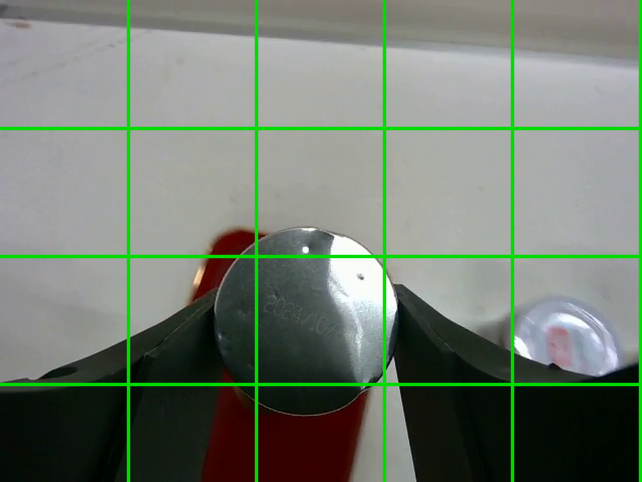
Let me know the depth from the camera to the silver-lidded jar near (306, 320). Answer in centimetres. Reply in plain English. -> The range from the camera to the silver-lidded jar near (306, 320) is 11.6cm.
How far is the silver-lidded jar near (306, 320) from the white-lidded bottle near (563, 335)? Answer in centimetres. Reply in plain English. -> The real-world distance between the silver-lidded jar near (306, 320) and the white-lidded bottle near (563, 335) is approximately 19.0cm.
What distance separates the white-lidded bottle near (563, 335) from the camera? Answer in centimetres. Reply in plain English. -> From the viewpoint of this photo, the white-lidded bottle near (563, 335) is 23.2cm away.
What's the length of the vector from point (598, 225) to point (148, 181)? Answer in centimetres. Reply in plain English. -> Measured in 3D, the distance from point (598, 225) to point (148, 181) is 43.7cm.
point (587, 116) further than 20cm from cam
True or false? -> true
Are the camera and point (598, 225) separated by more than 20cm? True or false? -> true
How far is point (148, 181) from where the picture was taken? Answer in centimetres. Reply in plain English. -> The camera sees point (148, 181) at a depth of 41.2cm.
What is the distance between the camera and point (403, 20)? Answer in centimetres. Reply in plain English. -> Judging by eye, point (403, 20) is 42.9cm from the camera.
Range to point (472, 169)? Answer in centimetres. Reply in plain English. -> Measured from the camera, point (472, 169) is 37.9cm away.
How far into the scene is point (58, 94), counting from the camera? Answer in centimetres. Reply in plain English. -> The camera sees point (58, 94) at a depth of 47.3cm.
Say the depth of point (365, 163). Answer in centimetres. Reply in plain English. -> Point (365, 163) is at a depth of 39.3cm.
